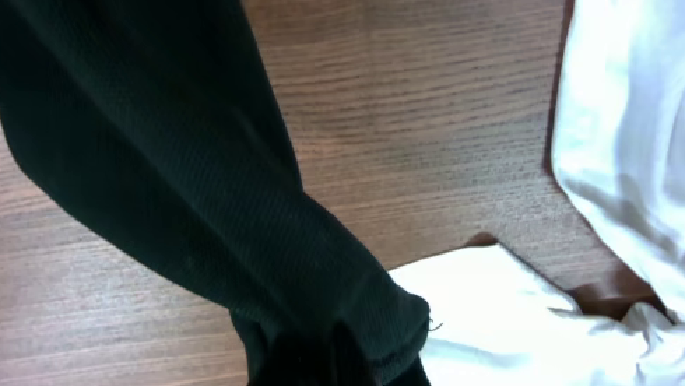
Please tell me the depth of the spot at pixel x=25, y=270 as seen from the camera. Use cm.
about 20.0 centimeters
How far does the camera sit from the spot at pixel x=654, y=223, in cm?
about 20.8 centimeters
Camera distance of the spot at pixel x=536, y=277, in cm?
about 22.7 centimeters
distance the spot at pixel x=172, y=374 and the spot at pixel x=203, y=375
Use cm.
about 1.6 centimeters
